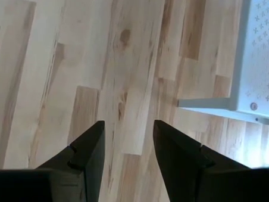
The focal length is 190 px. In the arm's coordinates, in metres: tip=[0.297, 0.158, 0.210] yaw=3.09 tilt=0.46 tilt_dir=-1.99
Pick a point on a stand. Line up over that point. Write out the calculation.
Stand: at (265, 58)
Spot straight below the gripper: (95, 115)
Offset right in the image ≈ 0.200 m
Offset up in the image ≈ 0.075 m
Image right, in the arm's axes = (cos(yaw), sin(yaw)) = (cos(3.09), sin(3.09)) = (-0.999, 0.052)
Image up, in the arm's axes = (-sin(yaw), cos(yaw)) = (-0.052, -0.999)
Move = offset right × image right + offset up × image up = 0.200 × (-0.999, 0.052) + 0.075 × (-0.052, -0.999) = (-0.204, -0.065) m
New position = tip + move = (0.297, 0.158) + (-0.204, -0.065) = (0.093, 0.093) m
Length of the move = √((-0.204)² + (-0.065)²) = 0.214 m
Already lined up (within 0.02 m)? 0.214 ≥ 0.02, so no
